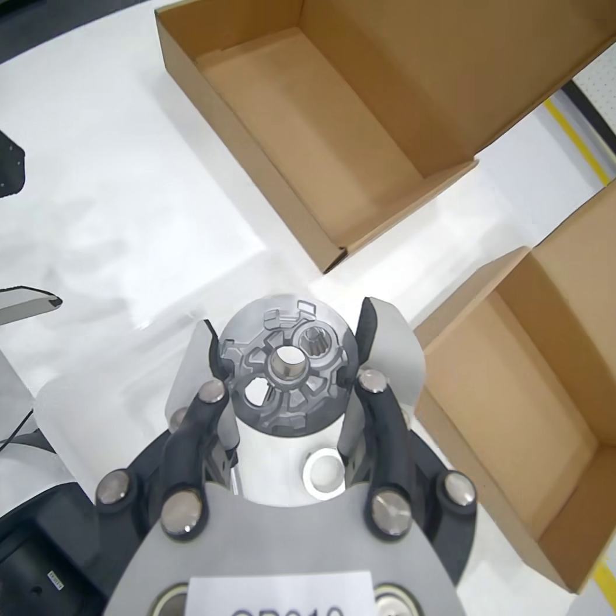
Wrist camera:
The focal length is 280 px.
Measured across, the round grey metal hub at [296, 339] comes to 0.049 metres.
